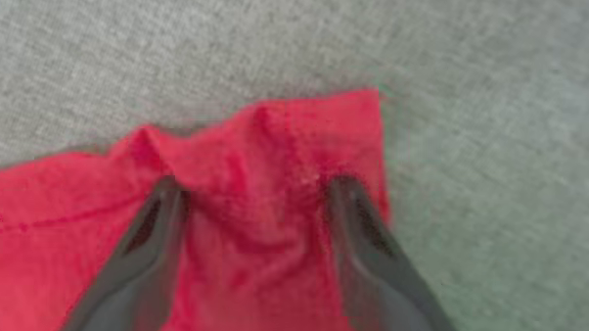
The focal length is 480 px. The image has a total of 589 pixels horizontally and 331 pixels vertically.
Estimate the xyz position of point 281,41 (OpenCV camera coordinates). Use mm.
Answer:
(-3, -23, 88)

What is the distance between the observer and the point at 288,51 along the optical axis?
89 millimetres

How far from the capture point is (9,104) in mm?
88

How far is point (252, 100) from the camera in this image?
0.09 metres

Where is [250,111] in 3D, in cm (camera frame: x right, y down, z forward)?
(-0.8, -1.1, 9.1)

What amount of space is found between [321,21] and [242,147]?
28mm

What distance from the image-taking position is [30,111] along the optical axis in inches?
3.49

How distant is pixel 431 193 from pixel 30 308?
8.7 cm

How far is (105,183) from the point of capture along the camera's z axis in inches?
3.66

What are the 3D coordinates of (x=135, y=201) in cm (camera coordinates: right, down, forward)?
(-3.2, 0.7, 9.5)

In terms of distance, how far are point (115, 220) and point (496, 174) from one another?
76 millimetres

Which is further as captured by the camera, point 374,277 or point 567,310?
point 567,310

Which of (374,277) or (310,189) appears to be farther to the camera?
(310,189)

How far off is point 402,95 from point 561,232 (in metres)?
0.04

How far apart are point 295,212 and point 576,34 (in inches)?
2.42

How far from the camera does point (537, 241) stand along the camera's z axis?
9.9 centimetres

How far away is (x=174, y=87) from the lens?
8.9 cm

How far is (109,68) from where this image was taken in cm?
8.8

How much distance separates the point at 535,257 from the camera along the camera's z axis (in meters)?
0.10
